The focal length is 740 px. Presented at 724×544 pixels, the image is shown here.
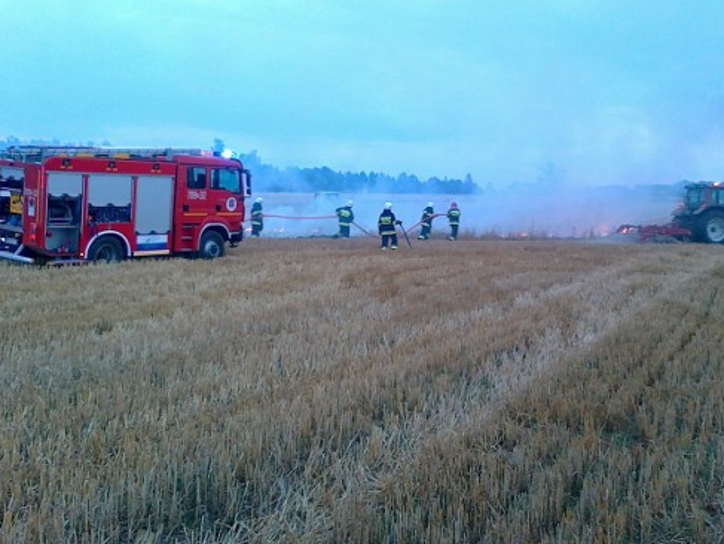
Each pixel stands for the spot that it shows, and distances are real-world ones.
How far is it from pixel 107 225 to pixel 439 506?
43.1 ft

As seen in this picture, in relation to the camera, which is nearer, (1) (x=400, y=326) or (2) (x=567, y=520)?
(2) (x=567, y=520)

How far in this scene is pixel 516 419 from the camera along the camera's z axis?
5.06m

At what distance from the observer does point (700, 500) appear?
3.83 m

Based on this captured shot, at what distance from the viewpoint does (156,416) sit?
16.3 feet

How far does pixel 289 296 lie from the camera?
35.3 ft

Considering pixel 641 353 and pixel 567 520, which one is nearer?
pixel 567 520

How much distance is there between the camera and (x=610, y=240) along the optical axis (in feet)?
90.2

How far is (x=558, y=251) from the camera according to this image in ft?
64.9

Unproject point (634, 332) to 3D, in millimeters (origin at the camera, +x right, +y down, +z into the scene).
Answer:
(2897, 641, 7863)

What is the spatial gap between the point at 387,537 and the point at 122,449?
70.0 inches

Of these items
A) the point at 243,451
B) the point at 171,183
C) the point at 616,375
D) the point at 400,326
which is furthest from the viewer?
the point at 171,183

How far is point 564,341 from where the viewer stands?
299 inches

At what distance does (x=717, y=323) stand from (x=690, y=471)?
4.93 meters

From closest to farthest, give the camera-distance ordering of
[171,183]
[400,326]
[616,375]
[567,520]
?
1. [567,520]
2. [616,375]
3. [400,326]
4. [171,183]

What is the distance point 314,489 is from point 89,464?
1.25 meters

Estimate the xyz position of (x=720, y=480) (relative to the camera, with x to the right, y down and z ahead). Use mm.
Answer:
(1969, 1147, 4078)

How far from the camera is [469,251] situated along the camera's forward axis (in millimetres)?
19733

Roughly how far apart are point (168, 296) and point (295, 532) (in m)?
7.67

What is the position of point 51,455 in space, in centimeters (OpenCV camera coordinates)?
(-173, 102, 424)

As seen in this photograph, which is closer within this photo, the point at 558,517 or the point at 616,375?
the point at 558,517

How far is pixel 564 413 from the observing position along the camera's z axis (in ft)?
16.7

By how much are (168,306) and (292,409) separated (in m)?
5.24
